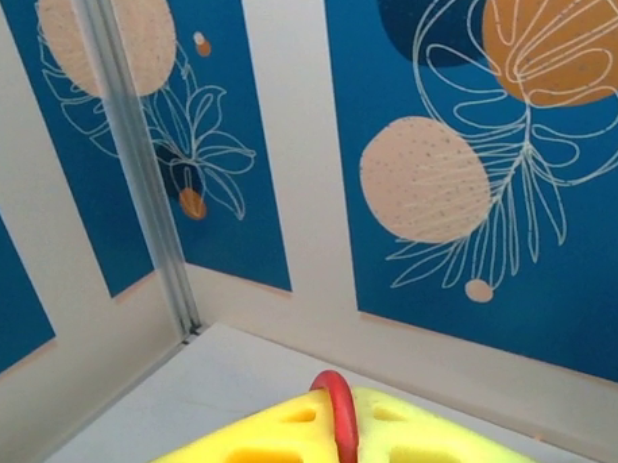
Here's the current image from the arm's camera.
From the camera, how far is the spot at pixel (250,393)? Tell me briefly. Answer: From the lens, the spot at pixel (250,393) is about 86.9 cm away.
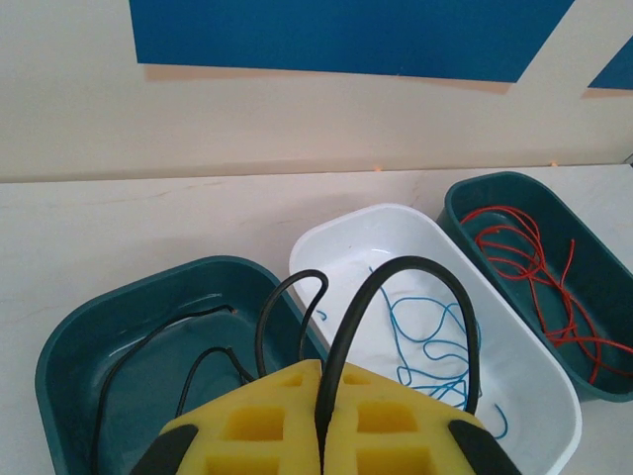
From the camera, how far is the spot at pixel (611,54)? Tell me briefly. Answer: From the lens, the spot at pixel (611,54) is about 46.9 cm away.
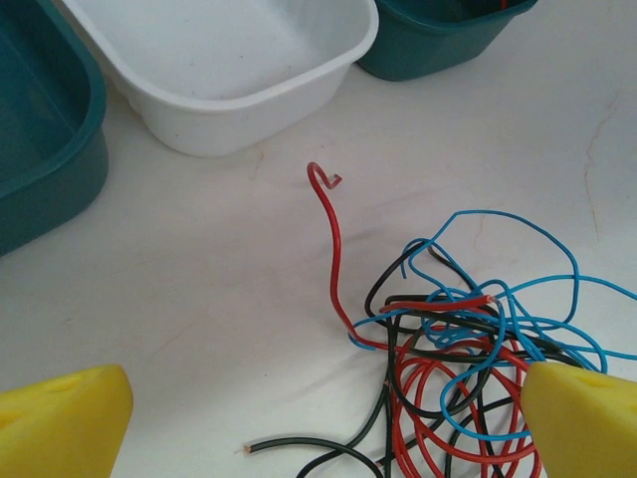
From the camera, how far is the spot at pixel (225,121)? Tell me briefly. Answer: From the lens, the spot at pixel (225,121) is about 20.4 cm away.
